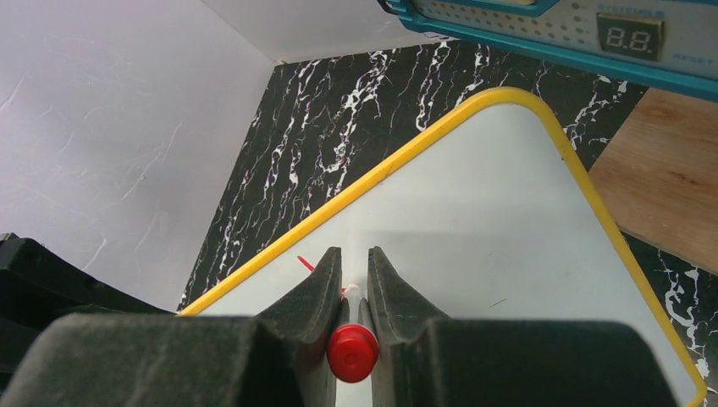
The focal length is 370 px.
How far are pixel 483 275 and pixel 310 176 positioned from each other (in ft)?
1.387

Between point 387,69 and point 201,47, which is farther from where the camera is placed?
point 201,47

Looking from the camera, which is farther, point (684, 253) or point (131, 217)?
point (131, 217)

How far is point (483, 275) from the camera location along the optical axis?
7.49 inches

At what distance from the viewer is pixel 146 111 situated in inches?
24.28

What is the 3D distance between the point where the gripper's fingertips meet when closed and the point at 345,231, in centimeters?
2.9

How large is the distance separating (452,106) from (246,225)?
38.6cm

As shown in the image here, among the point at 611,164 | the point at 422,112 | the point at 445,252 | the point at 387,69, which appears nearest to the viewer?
the point at 445,252

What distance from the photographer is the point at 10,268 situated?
179 mm

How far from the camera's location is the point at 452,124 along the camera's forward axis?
155 mm

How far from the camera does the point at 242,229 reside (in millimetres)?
634

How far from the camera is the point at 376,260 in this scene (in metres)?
0.126

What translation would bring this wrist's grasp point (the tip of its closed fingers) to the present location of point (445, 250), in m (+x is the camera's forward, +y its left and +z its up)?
(0.033, -0.045, -0.002)

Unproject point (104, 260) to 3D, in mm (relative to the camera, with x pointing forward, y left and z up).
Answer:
(607, 426, -89)

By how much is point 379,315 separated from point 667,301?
1.067ft

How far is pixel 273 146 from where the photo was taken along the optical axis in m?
0.662

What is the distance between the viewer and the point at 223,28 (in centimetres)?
69.0

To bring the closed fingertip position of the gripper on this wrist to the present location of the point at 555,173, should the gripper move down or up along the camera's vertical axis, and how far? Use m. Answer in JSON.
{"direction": "up", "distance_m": 0.034}

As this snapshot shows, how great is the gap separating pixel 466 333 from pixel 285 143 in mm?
639

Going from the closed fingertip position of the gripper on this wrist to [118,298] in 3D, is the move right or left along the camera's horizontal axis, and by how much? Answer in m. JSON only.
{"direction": "left", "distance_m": 0.147}

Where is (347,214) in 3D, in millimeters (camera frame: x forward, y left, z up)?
(173, 6, -3)

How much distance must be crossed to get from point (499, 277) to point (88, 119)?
63.7 cm

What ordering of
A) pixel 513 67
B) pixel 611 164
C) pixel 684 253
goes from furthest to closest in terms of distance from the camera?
pixel 513 67 > pixel 611 164 > pixel 684 253

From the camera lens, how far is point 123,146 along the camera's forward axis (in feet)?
1.964

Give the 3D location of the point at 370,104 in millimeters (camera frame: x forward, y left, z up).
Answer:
(558, -16, 156)

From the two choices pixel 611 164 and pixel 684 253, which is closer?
pixel 684 253

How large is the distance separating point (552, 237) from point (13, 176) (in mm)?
666
